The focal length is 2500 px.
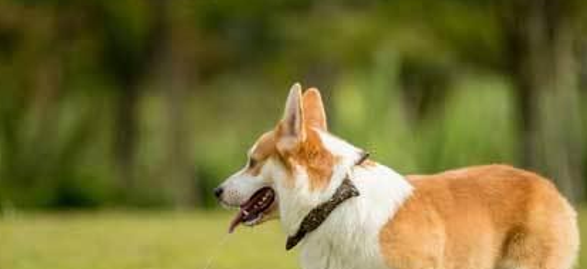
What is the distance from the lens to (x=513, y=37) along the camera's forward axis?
4666 cm

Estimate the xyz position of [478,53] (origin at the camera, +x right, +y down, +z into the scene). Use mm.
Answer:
(3746, -1643, 50726)

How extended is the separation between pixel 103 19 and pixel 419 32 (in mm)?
8974

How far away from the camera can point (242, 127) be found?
58.3 m

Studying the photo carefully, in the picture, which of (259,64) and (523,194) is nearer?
(523,194)

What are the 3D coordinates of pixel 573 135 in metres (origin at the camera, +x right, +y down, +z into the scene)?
(5.01, 0.03, 44.74)

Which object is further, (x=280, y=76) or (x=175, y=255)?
(x=280, y=76)

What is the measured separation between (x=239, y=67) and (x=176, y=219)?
1125 inches

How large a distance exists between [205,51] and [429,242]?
48107 millimetres

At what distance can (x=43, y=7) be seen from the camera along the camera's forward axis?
5153cm

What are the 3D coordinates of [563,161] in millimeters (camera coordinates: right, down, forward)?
(4689, 469, 43461)

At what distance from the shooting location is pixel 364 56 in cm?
5122

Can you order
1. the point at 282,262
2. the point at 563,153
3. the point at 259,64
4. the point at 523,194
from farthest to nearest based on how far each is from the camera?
the point at 259,64
the point at 563,153
the point at 282,262
the point at 523,194

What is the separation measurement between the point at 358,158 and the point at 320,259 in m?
0.60

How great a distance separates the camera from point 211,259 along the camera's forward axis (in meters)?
23.2

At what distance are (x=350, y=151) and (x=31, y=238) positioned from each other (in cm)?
1634

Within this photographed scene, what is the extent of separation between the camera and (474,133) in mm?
44577

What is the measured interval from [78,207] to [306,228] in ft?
116

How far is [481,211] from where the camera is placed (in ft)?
45.5

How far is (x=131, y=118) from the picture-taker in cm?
5639

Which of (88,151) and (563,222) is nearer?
(563,222)

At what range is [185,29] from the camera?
190 feet

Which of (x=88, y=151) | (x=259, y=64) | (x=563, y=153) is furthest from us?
(x=259, y=64)
